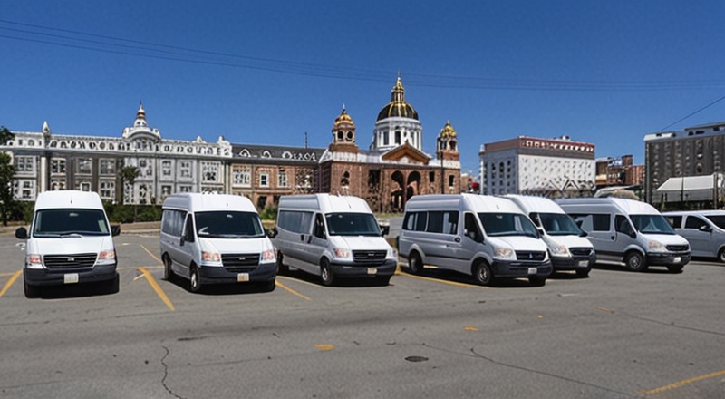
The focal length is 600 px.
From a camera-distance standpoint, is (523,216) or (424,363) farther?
(523,216)

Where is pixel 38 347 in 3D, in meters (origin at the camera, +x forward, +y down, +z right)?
(8.00, 1.98, -4.33)

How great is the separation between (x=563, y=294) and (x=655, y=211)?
8.64 m

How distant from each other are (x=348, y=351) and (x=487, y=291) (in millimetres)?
7110

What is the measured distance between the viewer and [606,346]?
8.22 metres

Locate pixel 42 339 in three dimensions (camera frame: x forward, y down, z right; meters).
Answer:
(8.55, 2.00, -4.58)

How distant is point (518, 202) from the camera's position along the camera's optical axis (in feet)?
63.4

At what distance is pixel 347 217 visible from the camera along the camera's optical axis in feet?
51.9

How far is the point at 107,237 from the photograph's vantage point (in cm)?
1351

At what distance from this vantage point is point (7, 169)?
180 ft

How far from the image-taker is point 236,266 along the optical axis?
13133 millimetres

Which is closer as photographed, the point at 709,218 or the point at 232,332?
the point at 232,332

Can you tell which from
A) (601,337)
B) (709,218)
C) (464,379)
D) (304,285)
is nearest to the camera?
(464,379)

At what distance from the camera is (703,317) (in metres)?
10.6

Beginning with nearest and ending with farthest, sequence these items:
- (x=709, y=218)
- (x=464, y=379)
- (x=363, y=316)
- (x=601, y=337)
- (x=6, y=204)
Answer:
1. (x=464, y=379)
2. (x=601, y=337)
3. (x=363, y=316)
4. (x=709, y=218)
5. (x=6, y=204)

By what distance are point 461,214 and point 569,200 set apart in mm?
7395

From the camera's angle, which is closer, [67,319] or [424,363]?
[424,363]

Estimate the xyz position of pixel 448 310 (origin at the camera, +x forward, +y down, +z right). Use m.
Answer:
(11.35, 2.11, 1.63)

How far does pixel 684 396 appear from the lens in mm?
6016

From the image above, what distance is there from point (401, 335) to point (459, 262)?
24.2 feet

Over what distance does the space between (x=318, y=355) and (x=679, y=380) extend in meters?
4.16

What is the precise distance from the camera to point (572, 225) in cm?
1848

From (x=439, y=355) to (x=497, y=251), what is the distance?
750 cm
